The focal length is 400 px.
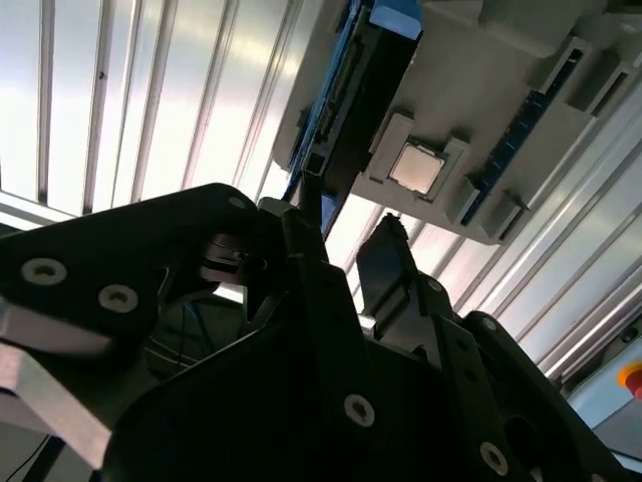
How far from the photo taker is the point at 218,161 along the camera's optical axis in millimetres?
329

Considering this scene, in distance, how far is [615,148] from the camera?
30.5 cm

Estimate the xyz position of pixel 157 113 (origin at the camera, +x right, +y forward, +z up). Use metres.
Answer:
(-0.127, 0.312, 0.099)

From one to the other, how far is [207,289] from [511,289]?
35.3 cm

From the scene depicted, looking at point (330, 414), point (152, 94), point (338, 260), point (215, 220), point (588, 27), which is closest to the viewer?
point (330, 414)

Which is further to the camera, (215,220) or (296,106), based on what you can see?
(296,106)

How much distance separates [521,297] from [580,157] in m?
0.143

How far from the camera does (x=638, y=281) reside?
0.368 meters

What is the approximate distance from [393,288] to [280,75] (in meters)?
0.221

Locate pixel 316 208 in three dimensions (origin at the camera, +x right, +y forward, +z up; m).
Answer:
(-0.001, 0.138, 0.011)

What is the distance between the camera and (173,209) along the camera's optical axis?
0.094 m

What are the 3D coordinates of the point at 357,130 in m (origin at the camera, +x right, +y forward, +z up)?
(0.015, 0.153, 0.042)

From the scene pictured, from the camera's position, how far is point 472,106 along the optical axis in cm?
28.6

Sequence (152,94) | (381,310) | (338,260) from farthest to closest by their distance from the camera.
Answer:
1. (338,260)
2. (152,94)
3. (381,310)

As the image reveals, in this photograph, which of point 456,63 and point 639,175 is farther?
point 639,175

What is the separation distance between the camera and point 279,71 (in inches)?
11.41

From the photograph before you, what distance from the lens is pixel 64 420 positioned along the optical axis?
0.204ft

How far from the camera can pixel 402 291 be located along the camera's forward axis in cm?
12.1

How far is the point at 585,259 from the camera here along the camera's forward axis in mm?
359

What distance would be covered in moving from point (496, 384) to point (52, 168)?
377mm

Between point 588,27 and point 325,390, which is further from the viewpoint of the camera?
point 588,27

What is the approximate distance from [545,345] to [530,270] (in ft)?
0.343

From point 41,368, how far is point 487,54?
29.8 cm
